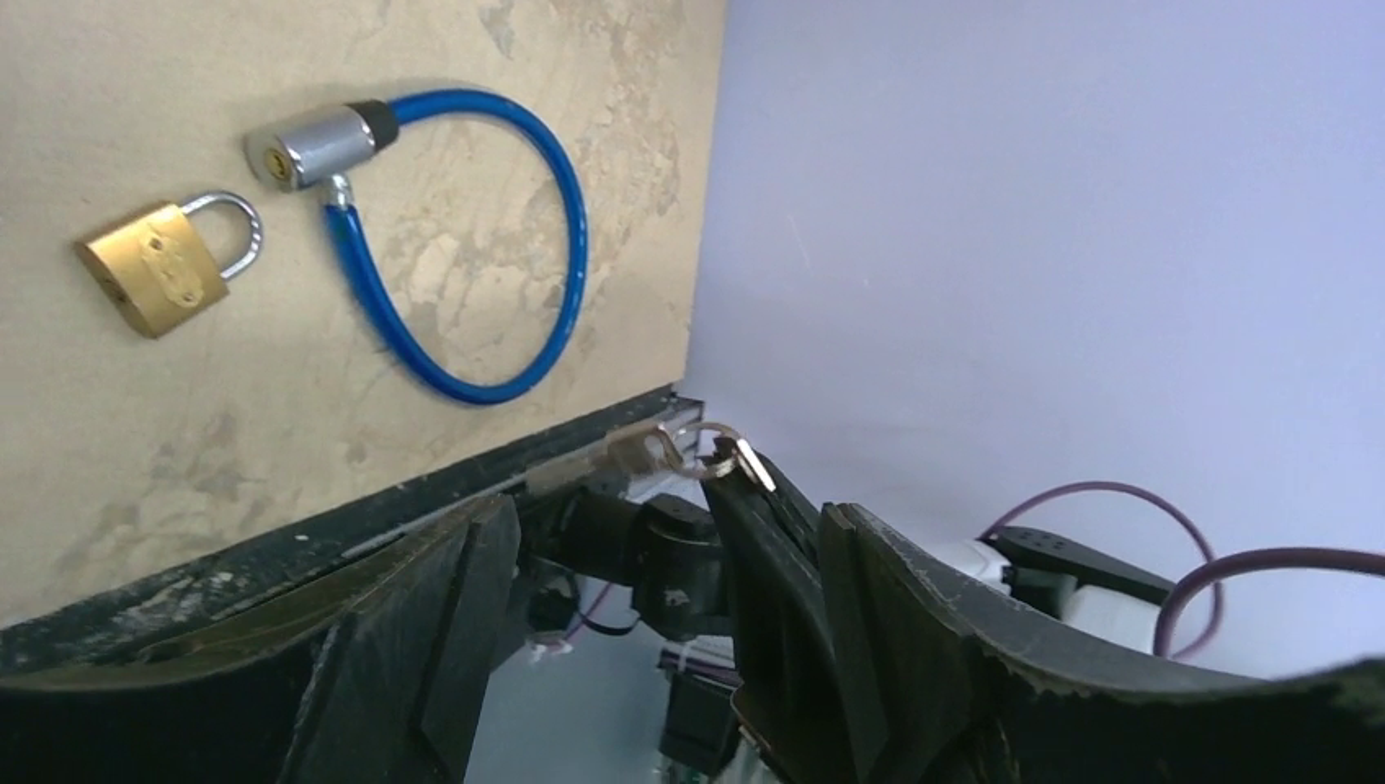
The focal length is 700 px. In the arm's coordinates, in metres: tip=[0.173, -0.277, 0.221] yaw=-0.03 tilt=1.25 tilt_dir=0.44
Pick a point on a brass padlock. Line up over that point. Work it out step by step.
Brass padlock: at (151, 262)
Spot straight below the gripper: (37, 379)
Offset right in the image ≈ 0.033 m
Offset up in the image ≈ 0.032 m
Image right, in the arm's axes = (cos(yaw), sin(yaw)) = (cos(-0.03), sin(-0.03)) = (1.000, -0.030)
Image up, in the arm's axes = (-sin(yaw), cos(yaw)) = (0.030, 1.000)
Move = offset right * image right + offset up * image up = 0.033 * (1.000, -0.030) + 0.032 * (0.030, 1.000) = (0.034, 0.031) m
Target = tip + move = (0.173, -0.277) + (0.034, 0.031) = (0.207, -0.246) m
Distance to move = sqrt(0.034^2 + 0.031^2) = 0.046 m
Lined up before the move (within 0.02 m)? 0.046 >= 0.02, so no
